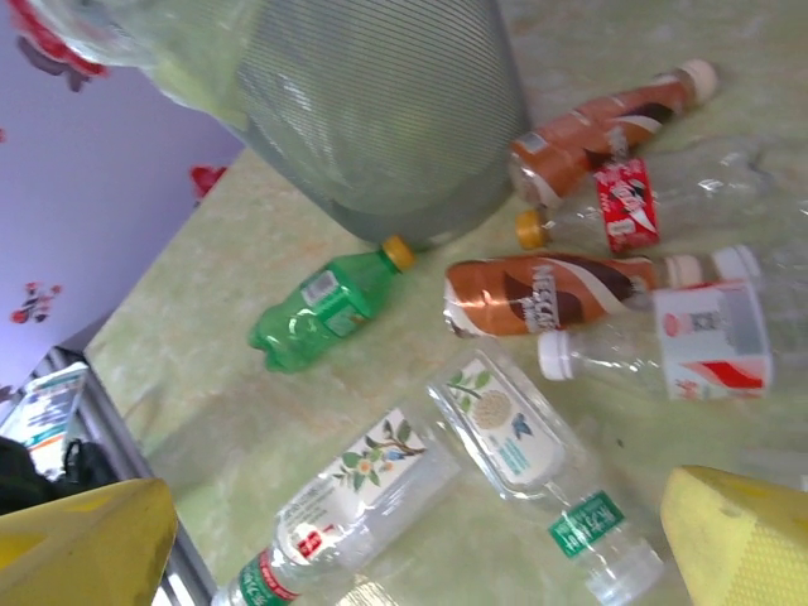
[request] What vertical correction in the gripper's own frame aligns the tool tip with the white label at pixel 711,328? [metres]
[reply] down by 0.05
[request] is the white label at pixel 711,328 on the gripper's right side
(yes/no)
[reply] Yes.
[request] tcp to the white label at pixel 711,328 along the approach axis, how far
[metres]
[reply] 0.16
